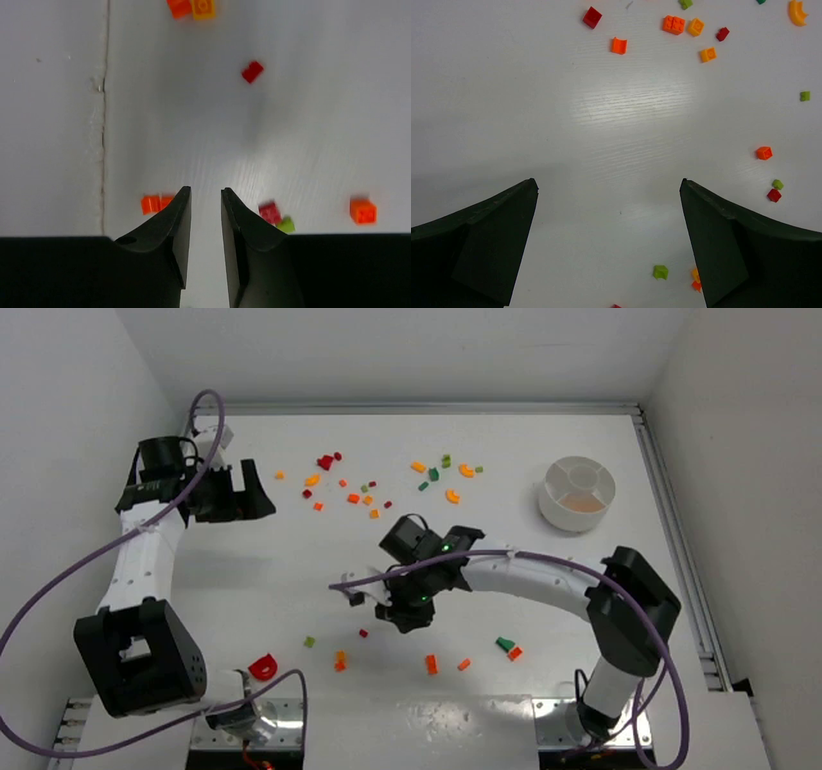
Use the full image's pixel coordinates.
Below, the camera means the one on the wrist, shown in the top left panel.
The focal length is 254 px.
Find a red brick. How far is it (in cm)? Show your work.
Pixel: (252, 71)
Edges: (244, 79), (259, 63)
Size in pixels = √((259 − 244)² + (79 − 63)²) = 22 px
True size ≈ 1.7 cm
Distance from the camera = focal length × true size / size in pixels = 254 × 1.7 / 22 = 19.6 cm
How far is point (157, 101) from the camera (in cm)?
21.6
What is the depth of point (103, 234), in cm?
25.8
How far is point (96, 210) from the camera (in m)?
0.25
